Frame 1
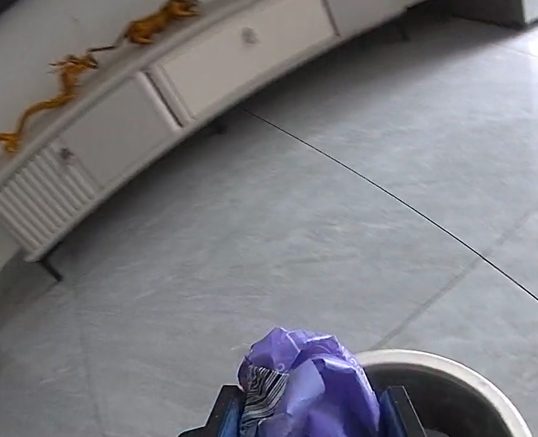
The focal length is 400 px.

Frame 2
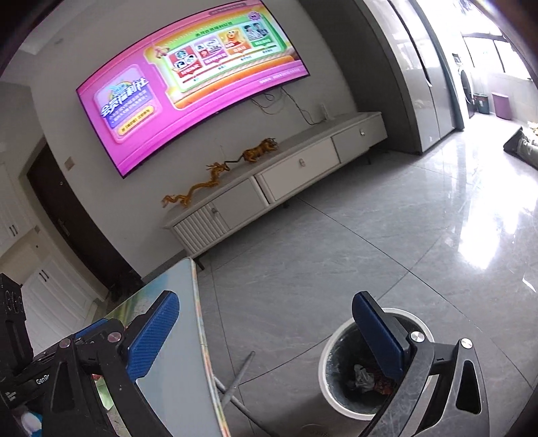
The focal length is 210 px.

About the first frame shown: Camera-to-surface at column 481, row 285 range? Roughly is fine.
around 60 cm
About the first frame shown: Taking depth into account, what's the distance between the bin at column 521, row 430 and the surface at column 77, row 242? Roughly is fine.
around 137 cm
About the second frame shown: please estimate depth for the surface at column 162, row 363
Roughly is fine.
around 30 cm
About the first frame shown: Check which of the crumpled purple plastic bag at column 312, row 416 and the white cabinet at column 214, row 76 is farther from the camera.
the white cabinet
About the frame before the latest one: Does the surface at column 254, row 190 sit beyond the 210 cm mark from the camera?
no
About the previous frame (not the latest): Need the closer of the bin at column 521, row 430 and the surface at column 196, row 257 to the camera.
the bin at column 521, row 430
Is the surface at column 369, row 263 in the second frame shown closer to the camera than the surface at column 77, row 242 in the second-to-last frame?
yes
